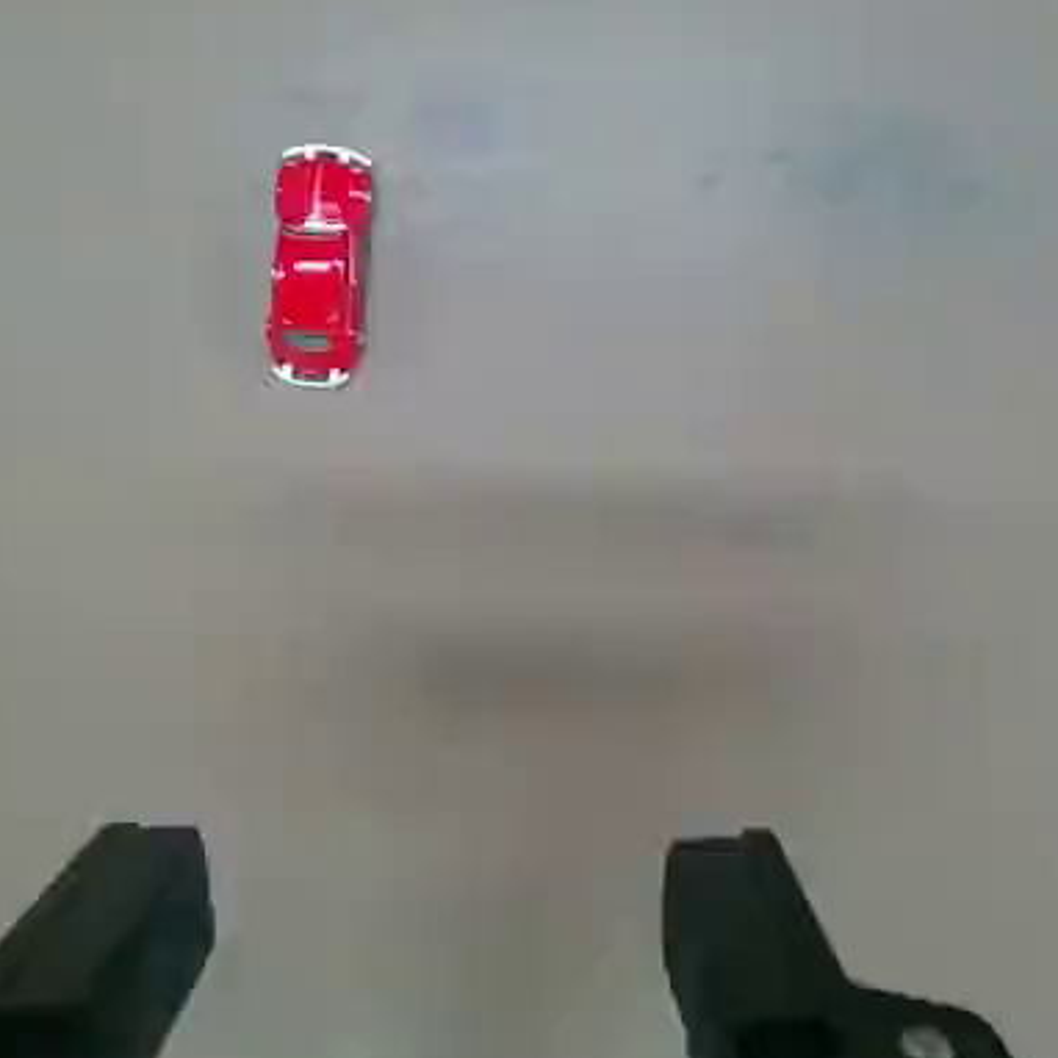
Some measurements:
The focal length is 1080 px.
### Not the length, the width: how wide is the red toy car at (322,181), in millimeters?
42mm

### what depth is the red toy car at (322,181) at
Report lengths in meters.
0.508m

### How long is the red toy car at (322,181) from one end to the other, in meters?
0.116m

